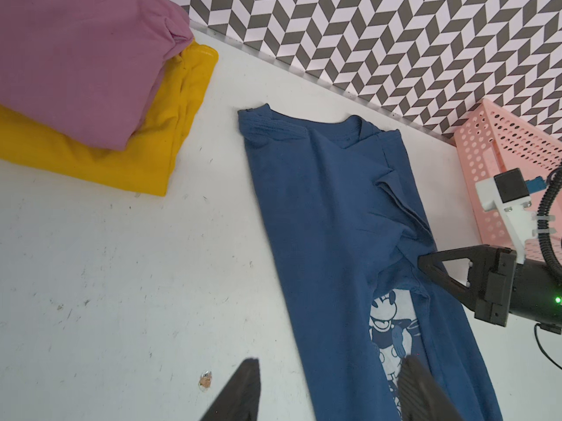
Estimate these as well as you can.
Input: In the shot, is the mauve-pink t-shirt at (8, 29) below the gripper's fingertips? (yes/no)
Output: No.
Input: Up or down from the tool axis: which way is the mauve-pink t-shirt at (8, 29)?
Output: up
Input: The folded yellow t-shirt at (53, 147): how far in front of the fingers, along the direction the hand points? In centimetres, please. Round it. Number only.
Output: 16
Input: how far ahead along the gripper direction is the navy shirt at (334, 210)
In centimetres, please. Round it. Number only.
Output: 25
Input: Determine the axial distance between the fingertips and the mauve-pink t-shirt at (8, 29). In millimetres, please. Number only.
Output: 184
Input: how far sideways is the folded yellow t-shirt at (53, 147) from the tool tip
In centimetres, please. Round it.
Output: left: 21
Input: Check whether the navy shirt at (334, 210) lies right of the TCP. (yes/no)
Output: Yes.
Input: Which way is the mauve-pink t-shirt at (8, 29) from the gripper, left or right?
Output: left
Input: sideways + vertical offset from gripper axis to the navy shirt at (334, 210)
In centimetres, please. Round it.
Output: right: 3, down: 9
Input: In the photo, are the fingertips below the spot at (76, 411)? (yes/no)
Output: No.
